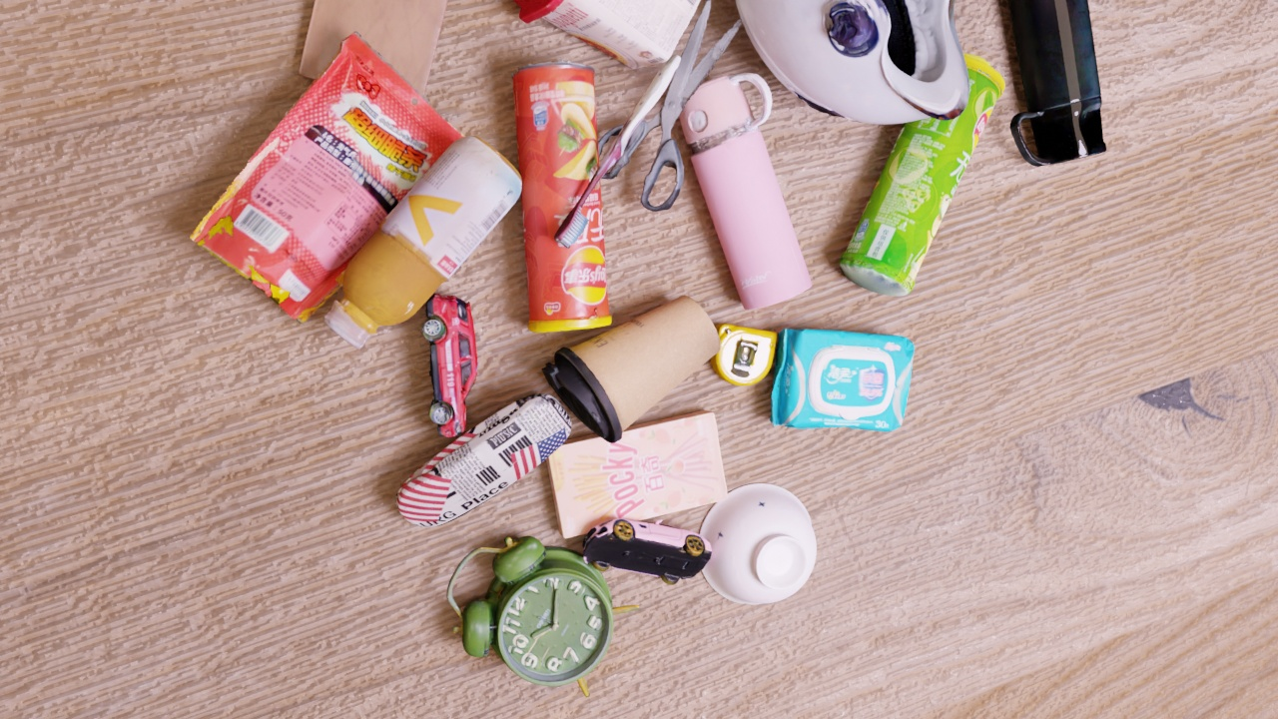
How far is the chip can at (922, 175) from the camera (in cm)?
84.2
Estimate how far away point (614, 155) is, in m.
0.731
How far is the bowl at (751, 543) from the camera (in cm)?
84.5
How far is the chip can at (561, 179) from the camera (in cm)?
76.7
